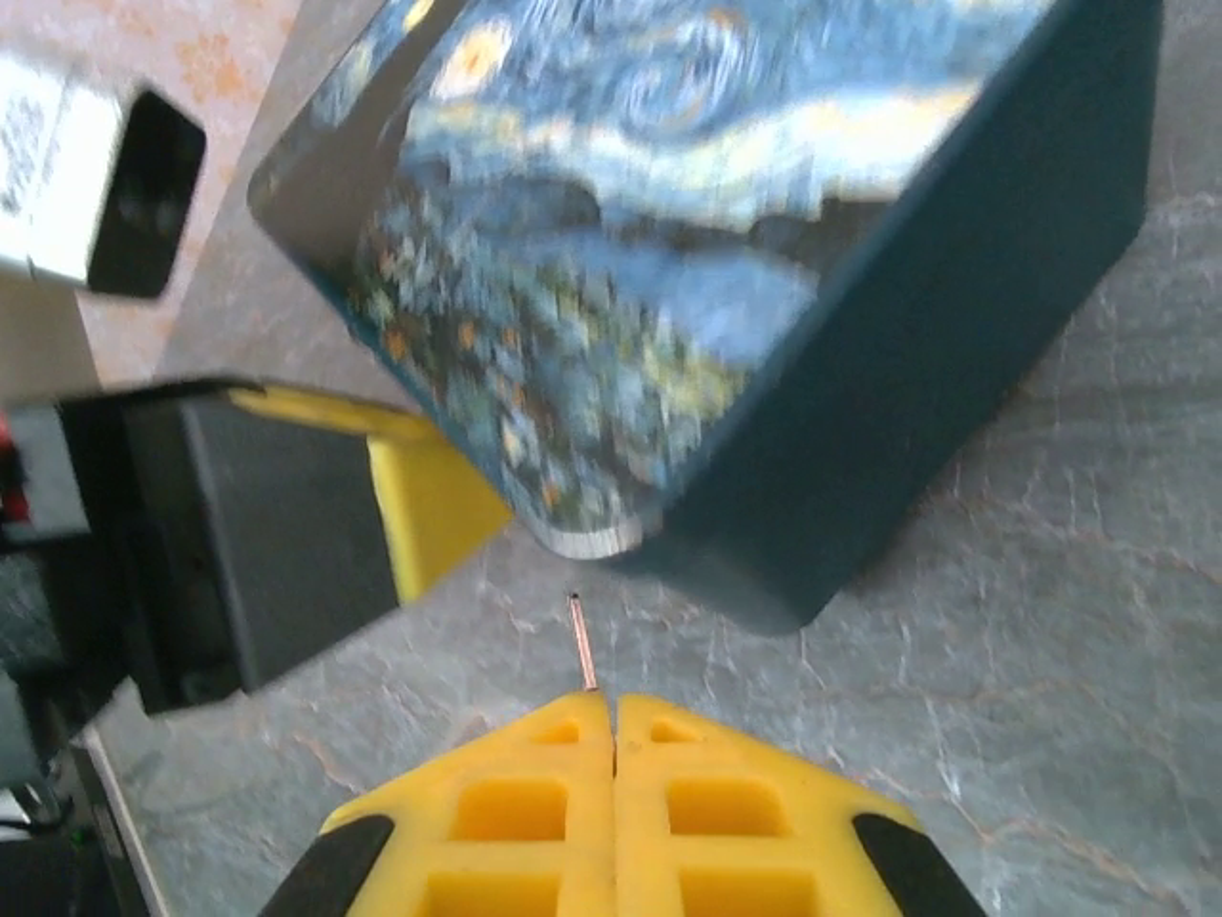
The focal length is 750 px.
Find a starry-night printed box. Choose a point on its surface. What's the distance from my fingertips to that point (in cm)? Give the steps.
Where the fingertips would meet: pixel (621, 733), depth ≈ 9.3 cm
Starry-night printed box: pixel (711, 266), depth ≈ 10.7 cm
Ahead = object depth − fingertip depth = 10.7 − 9.3 = 1.4 cm
Right of the fingertips ≈ 1.3 cm
Down from the fingertips ≈ -6.2 cm
Straight-line distance = √(ahead² + right² + down²) = √(1.4² + 1.3² + (-6.2)²) = 6.5 cm
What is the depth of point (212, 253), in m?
0.575
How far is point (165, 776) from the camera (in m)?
0.379
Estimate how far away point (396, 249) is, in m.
0.151
